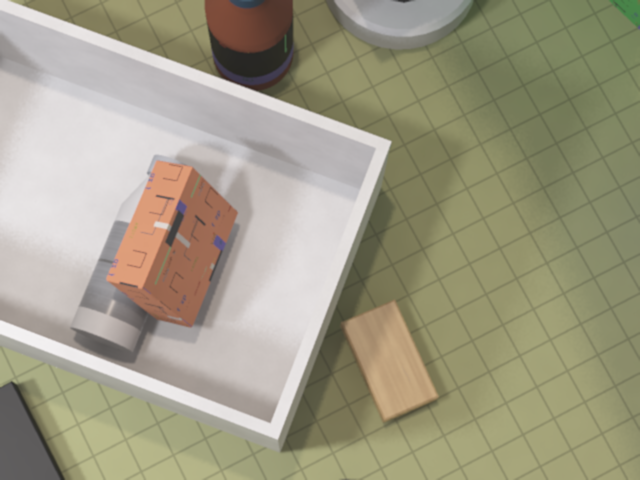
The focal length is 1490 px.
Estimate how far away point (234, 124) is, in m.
1.010
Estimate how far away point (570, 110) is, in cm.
107.0
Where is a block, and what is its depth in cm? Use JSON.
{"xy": [389, 361], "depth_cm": 101.0}
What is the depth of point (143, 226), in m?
0.959
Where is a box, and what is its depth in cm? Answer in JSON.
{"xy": [173, 244], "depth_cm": 96.0}
